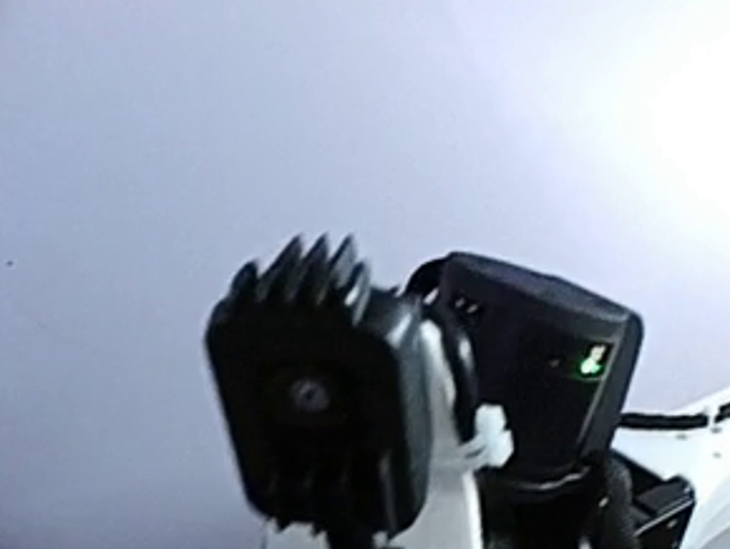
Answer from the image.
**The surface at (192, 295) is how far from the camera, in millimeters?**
Roughly 738 millimeters.

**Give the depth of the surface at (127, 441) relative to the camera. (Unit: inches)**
Roughly 28.9 inches.

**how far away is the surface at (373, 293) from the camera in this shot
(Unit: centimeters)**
Roughly 14.1 centimeters.

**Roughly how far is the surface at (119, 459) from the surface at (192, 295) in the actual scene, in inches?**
Roughly 6.3 inches.

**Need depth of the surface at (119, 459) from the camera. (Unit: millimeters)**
Roughly 732 millimeters.

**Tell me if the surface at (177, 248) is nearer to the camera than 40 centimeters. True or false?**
False.

